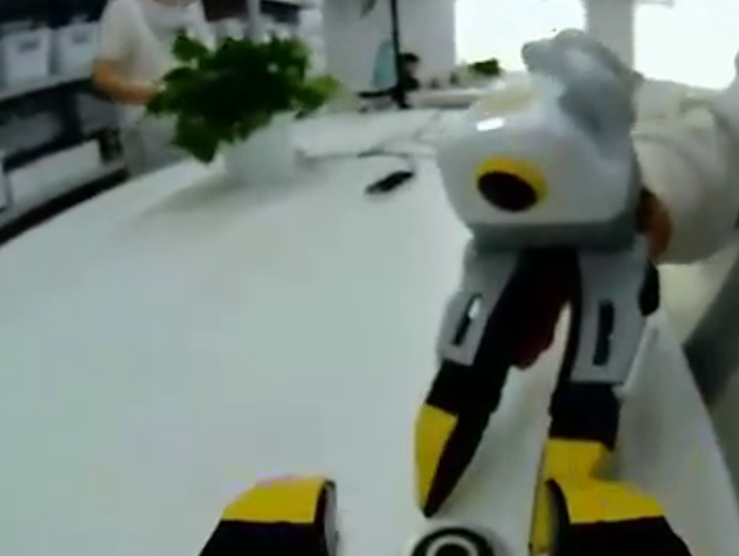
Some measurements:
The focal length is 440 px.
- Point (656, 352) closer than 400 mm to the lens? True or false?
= True.
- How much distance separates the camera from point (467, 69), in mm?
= 3940
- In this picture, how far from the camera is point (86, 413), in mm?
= 258
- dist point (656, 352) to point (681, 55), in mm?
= 5563
